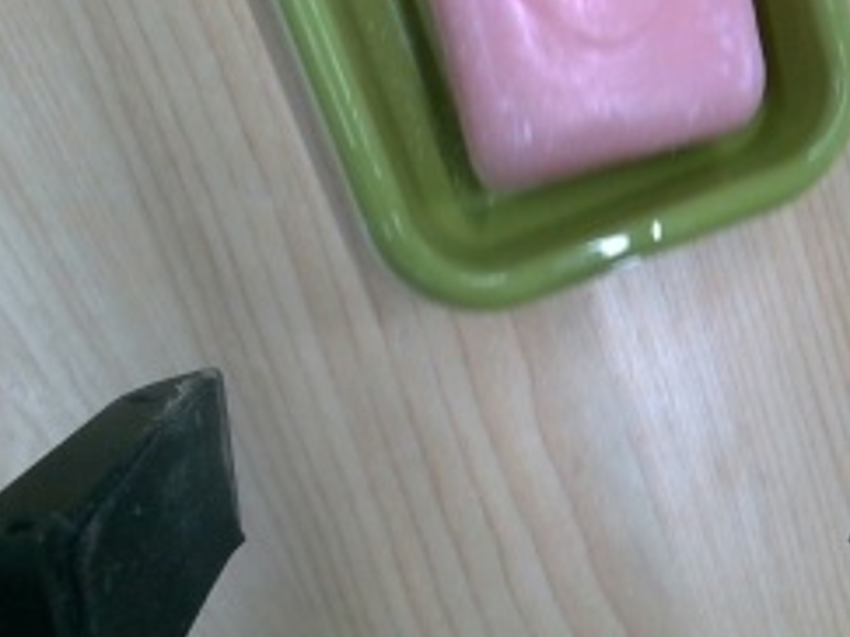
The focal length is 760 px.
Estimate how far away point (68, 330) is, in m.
0.163
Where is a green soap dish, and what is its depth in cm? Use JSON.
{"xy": [484, 250], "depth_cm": 13.8}
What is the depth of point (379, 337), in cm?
16.8
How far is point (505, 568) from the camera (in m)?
0.180
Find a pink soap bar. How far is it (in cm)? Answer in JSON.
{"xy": [603, 54], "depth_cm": 12.3}
